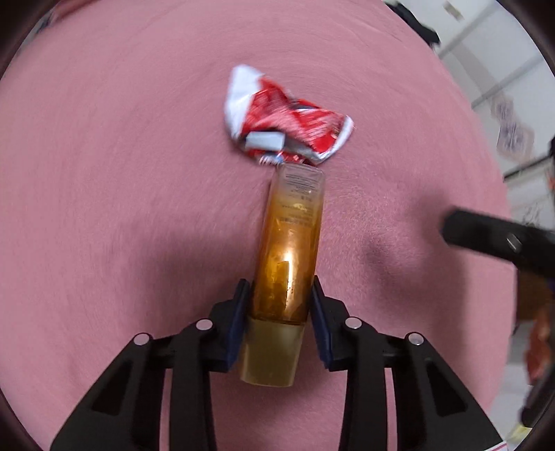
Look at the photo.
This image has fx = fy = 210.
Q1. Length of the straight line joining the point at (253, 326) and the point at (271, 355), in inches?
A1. 0.7 in.

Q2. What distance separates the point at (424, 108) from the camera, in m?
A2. 0.210 m.

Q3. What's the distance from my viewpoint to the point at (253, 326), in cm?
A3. 9.7 cm.

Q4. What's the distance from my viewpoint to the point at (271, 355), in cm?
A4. 9.3 cm.

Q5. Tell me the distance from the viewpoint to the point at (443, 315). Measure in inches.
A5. 5.7 in.

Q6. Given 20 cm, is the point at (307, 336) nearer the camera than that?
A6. Yep.

